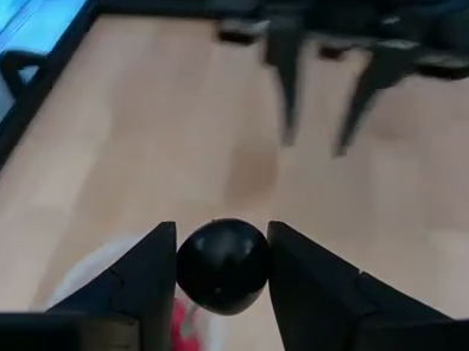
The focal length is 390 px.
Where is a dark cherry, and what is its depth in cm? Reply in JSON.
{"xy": [223, 253], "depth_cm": 9.5}
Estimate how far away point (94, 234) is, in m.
0.360
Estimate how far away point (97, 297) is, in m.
0.064
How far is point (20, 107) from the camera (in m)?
0.453
